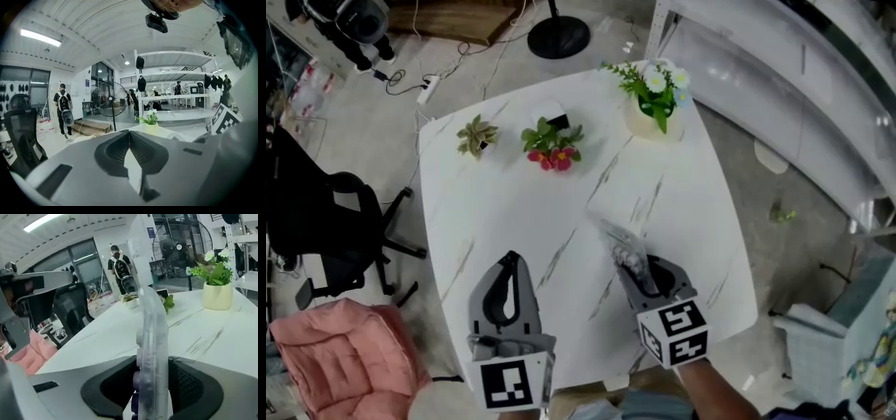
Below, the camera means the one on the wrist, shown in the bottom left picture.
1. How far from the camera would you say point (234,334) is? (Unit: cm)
Approx. 12.8 centimetres.
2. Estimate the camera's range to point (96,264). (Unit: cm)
Approx. 321.1 centimetres.
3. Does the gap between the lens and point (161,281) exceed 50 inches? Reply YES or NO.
YES.
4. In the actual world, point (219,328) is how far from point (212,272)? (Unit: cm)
Approx. 16.2 centimetres.
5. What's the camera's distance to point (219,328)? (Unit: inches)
Approx. 6.4 inches.
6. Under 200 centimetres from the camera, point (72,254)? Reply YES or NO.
NO.
